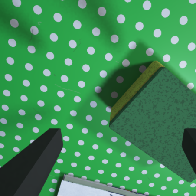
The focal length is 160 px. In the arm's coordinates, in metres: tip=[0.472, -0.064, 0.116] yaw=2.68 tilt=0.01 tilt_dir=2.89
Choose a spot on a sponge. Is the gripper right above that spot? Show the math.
Sponge: pixel (166, 118)
Spot straight below the gripper: (121, 87)
Offset right in the picture ≈ 0.038 m
Offset up in the picture ≈ -0.017 m
Picture right, in the arm's axes = (cos(yaw), sin(yaw)) = (cos(2.68), sin(2.68)) = (-0.895, 0.445)
Picture up, in the arm's axes = (-sin(yaw), cos(yaw)) = (-0.445, -0.895)
Move = offset right × picture right + offset up × picture up = 0.038 × (-0.895, 0.445) + (-0.017) × (-0.445, -0.895) = (-0.026, 0.032) m
New position = tip + move = (0.472, -0.064) + (-0.026, 0.032) = (0.446, -0.032) m
Length of the move = √((-0.026)² + 0.032²) = 0.041 m
Lined up (within 0.02 m)? 0.041 ≥ 0.02, so no
